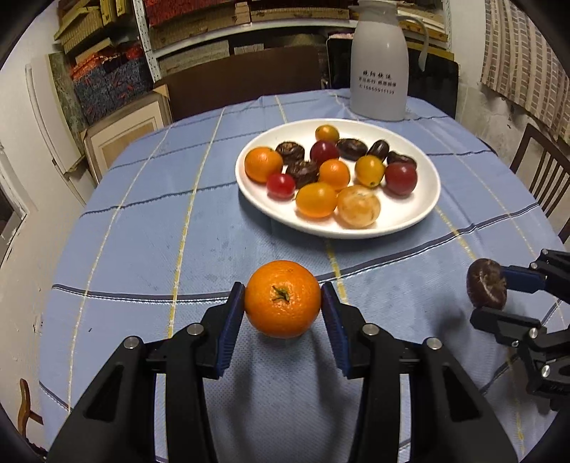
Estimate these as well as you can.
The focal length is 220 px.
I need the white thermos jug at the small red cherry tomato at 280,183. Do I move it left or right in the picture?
Left.
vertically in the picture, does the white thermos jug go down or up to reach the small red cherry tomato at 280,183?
Down.
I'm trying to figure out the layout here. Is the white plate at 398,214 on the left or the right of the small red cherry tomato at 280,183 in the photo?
Right.
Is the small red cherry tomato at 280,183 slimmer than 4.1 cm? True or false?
True.
